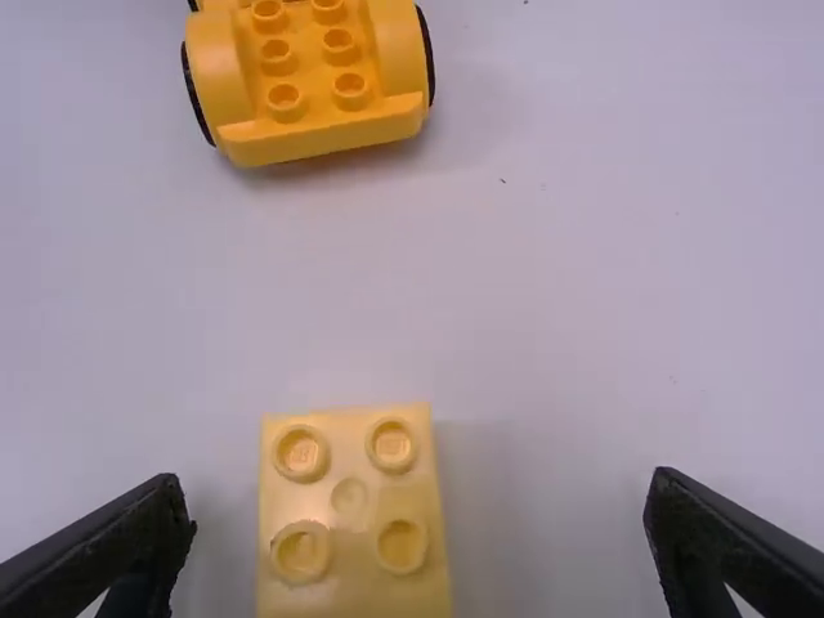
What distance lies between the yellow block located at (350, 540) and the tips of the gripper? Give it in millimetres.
about 16 mm
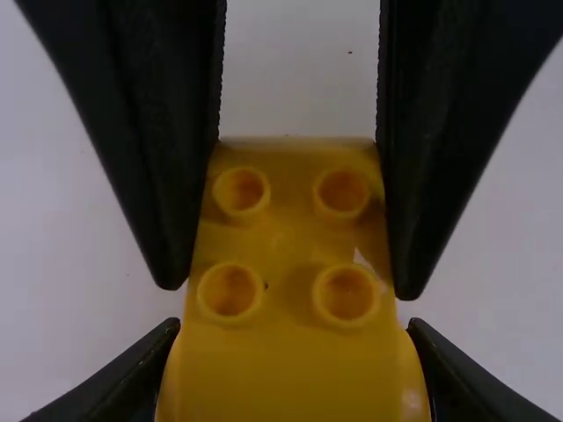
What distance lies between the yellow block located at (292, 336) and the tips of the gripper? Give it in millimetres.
about 42 mm
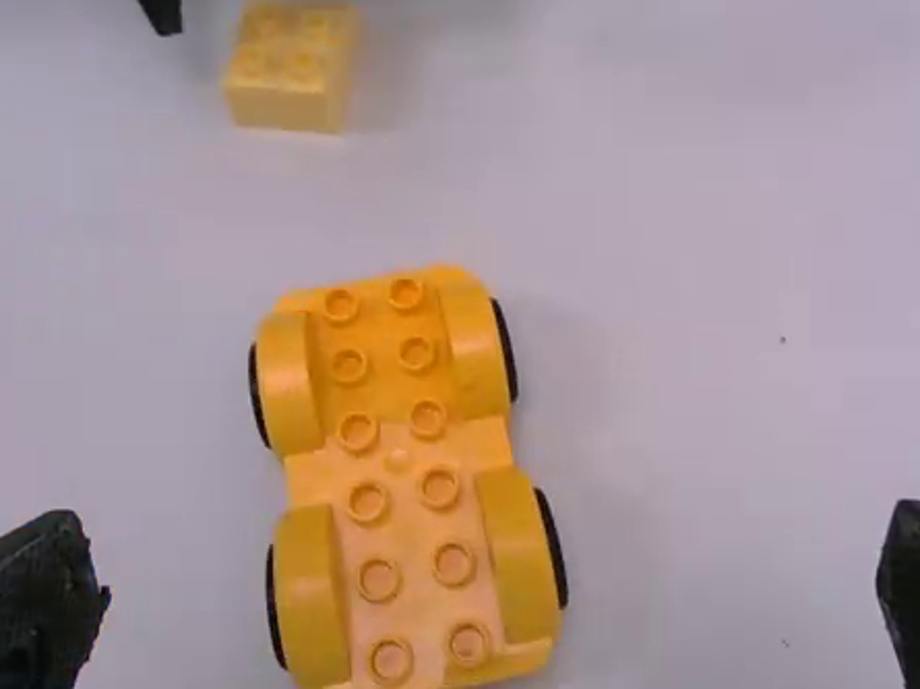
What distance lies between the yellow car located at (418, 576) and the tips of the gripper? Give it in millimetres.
about 78 mm
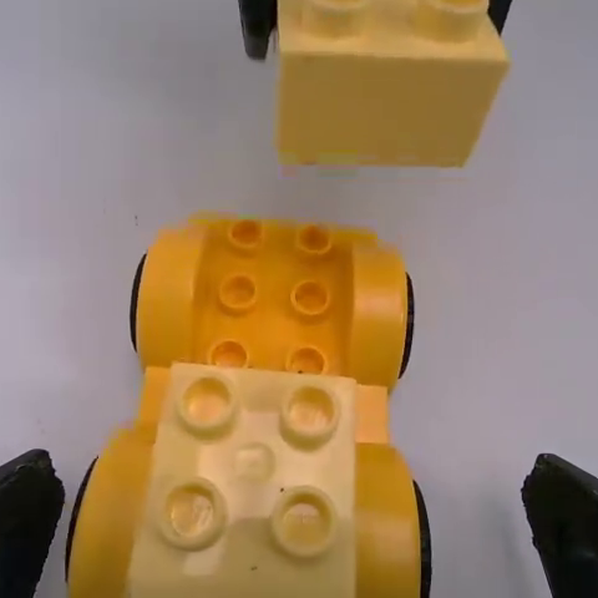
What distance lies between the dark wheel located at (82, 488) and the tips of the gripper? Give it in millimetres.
about 38 mm
